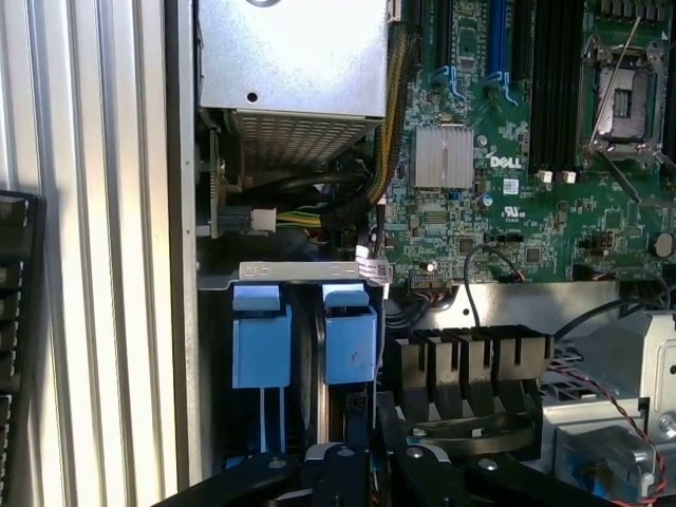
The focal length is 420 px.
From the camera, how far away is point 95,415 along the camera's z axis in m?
0.29

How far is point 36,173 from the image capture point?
26.9 cm

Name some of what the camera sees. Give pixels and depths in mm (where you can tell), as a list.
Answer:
- black slotted shroud (476, 359): 237 mm
- metal bracket (284, 274): 150 mm
- white tag (372, 271)

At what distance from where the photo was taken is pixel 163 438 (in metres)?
0.31

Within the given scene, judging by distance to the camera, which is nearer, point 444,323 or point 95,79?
point 95,79

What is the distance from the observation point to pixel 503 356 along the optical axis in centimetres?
24.1

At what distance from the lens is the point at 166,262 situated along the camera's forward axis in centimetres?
29.2

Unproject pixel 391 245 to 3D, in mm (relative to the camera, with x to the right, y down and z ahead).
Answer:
(38, -9, 297)

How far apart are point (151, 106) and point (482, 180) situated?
0.785ft

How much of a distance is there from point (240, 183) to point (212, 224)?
0.04 m

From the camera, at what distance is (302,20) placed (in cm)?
13.5

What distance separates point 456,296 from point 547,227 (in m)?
0.09

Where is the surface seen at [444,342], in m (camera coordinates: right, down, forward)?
(0.060, 0.048, 0.234)

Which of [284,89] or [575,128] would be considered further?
[575,128]

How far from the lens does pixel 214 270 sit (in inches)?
6.25

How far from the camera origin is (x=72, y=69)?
0.881 feet

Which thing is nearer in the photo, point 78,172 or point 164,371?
point 78,172

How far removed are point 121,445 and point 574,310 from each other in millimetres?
372
